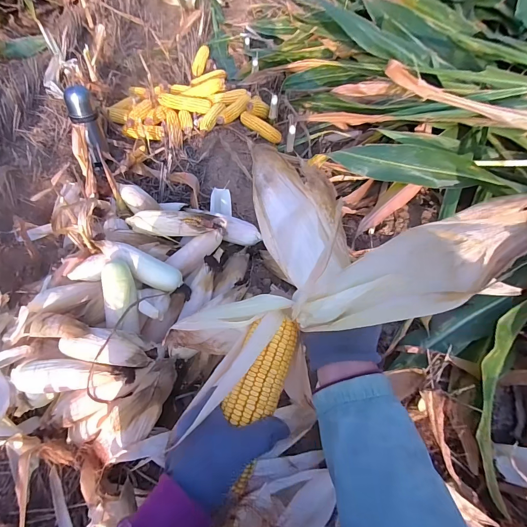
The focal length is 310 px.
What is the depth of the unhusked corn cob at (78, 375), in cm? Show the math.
Edges: (10, 379), (133, 371)
Real span ≈ 24.6 cm
Span in the image = √((133 − 10)² + (379 − 371)²) = 123 px
Distance = focal length × real span / span in the image = 310 × 24.6 / 123 = 62.0 cm
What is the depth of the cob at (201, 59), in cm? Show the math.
Edges: (205, 44), (195, 78)
Real span ≈ 17.9 cm
Span in the image = √((205 − 195)² + (78 − 44)²) = 35 px
Distance = focal length × real span / span in the image = 310 × 17.9 / 35 = 158.5 cm
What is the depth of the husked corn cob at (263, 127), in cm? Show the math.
Edges: (240, 114), (281, 141)
Real span ≈ 20.0 cm
Span in the image = √((281 − 240)² + (141 − 114)²) = 49 px
Distance = focal length × real span / span in the image = 310 × 20.0 / 49 = 126.5 cm
